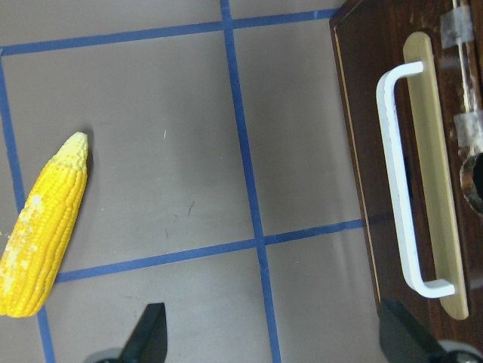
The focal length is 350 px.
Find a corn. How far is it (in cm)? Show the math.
Pixel: (35, 247)
Edges: (10, 315), (77, 132)
Apparent size = sqrt((77 - 10)**2 + (315 - 132)**2) = 195 px
Physical size ~ 18.3 cm
Distance from the camera = focal length * physical size / apparent size = 350 * 18.3 / 195 = 32.8 cm
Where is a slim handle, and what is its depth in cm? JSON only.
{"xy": [438, 287], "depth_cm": 25.1}
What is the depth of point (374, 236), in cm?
38.7
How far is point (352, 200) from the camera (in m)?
0.406
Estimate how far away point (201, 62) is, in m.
0.378
